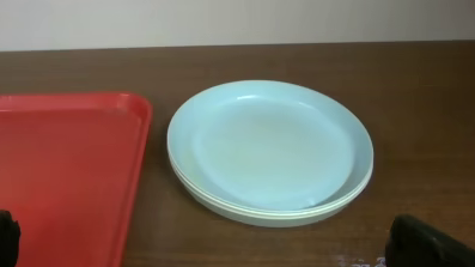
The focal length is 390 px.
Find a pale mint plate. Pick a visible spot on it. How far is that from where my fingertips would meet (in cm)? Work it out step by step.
Where the fingertips would meet: at (199, 232), depth ≈ 9.5 cm
Pale mint plate: at (271, 150), depth ≈ 37.5 cm
Forward = object depth − fingertip depth = 37.5 − 9.5 = 28.0 cm
Right of the fingertips ≈ 6.9 cm
Down from the fingertips ≈ 2.4 cm
Straight-line distance = √(forward² + right² + down²) = √(28.0² + 6.9² + 2.4²) = 28.9 cm
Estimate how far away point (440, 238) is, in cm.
7.7
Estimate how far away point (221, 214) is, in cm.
30.9
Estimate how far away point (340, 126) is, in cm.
38.2
